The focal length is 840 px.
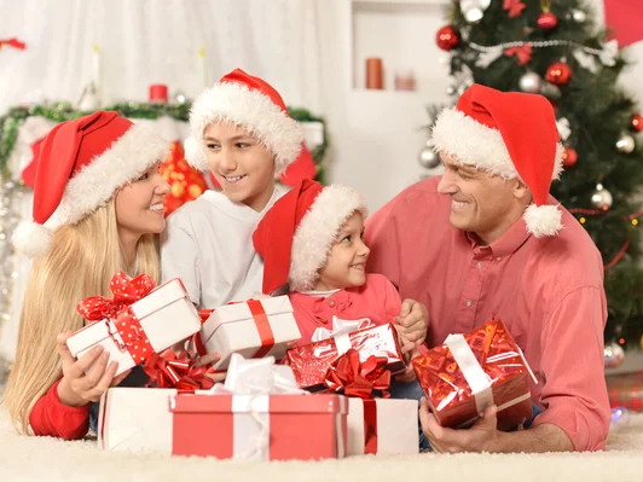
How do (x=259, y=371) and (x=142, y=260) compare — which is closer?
(x=259, y=371)

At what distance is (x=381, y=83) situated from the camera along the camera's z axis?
16.5ft

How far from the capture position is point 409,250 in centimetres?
268

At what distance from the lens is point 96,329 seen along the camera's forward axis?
6.38 ft

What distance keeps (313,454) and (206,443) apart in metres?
0.21

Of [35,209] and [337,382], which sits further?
[35,209]

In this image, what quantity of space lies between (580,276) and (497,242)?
0.28m

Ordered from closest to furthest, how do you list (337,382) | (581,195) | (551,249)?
(337,382) → (551,249) → (581,195)

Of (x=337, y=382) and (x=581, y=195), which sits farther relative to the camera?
(x=581, y=195)

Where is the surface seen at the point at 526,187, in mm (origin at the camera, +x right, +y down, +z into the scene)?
(584, -152, 2406)

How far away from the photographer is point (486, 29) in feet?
13.1

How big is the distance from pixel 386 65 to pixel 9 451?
3895mm

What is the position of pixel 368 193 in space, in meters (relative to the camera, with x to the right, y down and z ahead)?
(0.27, -0.28, 4.97)

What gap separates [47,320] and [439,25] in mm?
3668

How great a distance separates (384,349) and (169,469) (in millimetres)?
717

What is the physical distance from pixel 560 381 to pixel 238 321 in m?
0.82

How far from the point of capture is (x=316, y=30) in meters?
4.82

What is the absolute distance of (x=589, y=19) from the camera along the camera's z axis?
3878 mm

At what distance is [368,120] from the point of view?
16.2 ft

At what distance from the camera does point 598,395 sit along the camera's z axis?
83.8 inches

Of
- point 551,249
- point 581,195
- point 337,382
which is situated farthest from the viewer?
point 581,195

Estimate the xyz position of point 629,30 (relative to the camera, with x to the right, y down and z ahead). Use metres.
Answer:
(1.65, -1.13, 4.53)

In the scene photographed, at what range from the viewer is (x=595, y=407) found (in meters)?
2.10
